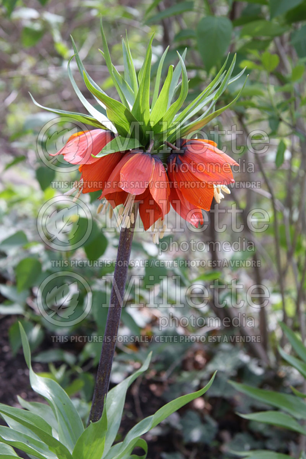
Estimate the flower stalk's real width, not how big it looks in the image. 1.1 cm
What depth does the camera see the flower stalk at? 50.1 cm
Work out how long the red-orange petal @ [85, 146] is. 5.4 cm
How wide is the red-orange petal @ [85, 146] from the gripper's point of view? 2.7 cm
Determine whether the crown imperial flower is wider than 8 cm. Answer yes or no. Yes
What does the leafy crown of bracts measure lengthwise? 16.4 cm
